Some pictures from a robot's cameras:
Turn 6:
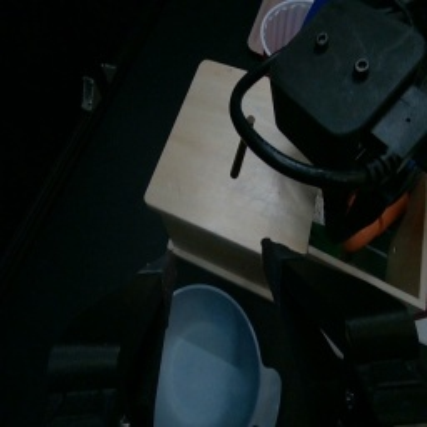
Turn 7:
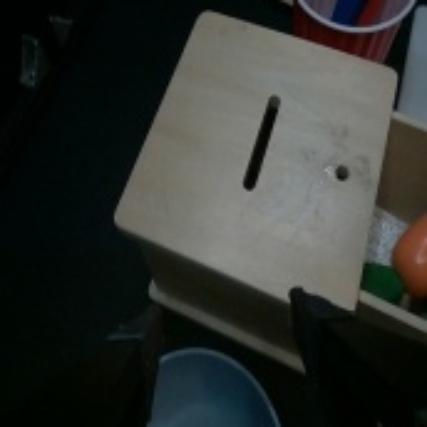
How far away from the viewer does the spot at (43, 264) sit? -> 356 mm.
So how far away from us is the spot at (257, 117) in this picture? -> 259 mm.
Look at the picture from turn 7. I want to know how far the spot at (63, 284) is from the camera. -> 347 mm.
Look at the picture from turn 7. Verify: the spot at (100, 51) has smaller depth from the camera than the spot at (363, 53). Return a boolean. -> False
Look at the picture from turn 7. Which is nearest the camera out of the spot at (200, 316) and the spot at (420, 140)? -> The spot at (420, 140).
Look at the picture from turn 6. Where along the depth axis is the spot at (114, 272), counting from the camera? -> 337 mm.
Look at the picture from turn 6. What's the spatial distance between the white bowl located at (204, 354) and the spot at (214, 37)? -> 389 mm.
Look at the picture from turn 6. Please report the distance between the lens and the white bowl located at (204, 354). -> 295 mm.
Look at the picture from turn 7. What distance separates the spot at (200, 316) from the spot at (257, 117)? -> 133 mm.
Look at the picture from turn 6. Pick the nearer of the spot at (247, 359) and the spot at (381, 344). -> The spot at (381, 344).
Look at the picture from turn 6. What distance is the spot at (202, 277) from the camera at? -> 327 mm.
